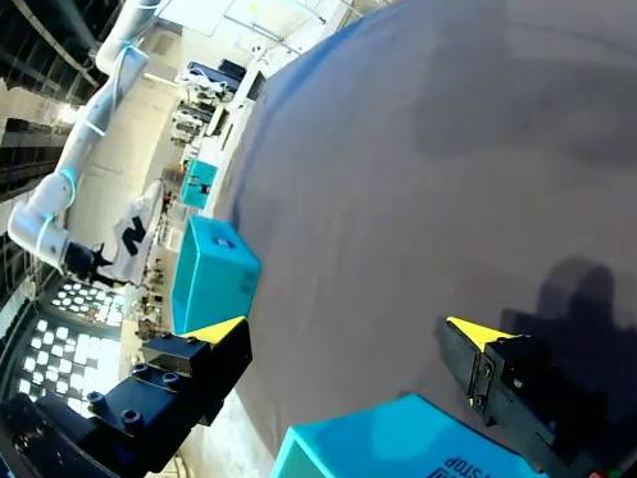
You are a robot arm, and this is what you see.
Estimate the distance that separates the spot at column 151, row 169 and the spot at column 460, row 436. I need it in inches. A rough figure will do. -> About 314 in.
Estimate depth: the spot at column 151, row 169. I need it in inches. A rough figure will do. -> About 247 in.
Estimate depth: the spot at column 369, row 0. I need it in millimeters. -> About 2142 mm.
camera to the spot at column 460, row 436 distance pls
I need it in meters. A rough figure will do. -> About 0.16 m.
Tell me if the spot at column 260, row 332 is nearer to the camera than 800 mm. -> Yep.
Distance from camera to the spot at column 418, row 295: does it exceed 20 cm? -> Yep.
